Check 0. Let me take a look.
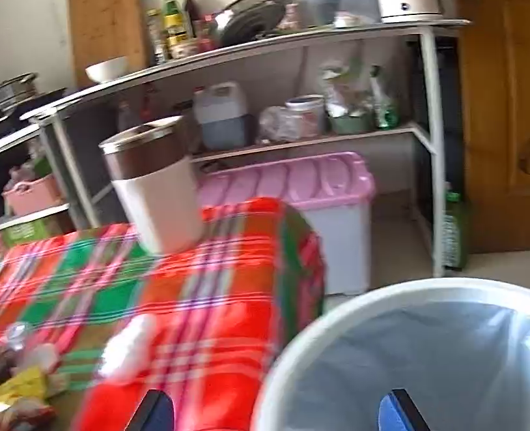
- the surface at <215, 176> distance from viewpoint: 50.8 inches
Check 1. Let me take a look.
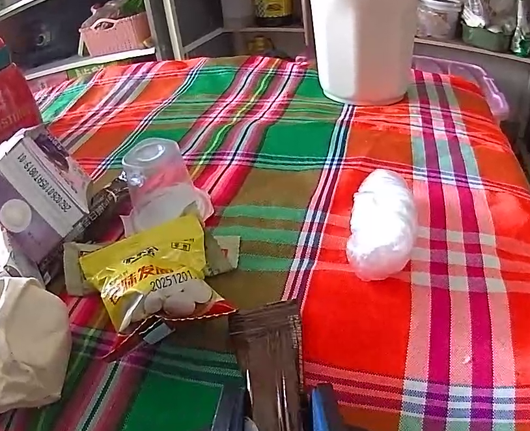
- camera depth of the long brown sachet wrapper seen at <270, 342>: 5.0 inches
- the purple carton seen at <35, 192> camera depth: 6.3 inches
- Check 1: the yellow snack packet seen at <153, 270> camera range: 5.5 inches
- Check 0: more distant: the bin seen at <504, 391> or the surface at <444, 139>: The surface at <444, 139>
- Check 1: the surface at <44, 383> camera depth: 4.7 inches
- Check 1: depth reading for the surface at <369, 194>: 6.5 inches
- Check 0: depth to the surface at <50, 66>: 54.6 inches
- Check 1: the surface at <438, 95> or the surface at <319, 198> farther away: The surface at <438, 95>
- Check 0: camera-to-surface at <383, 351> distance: 11.2 inches
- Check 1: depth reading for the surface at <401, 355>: 5.2 inches
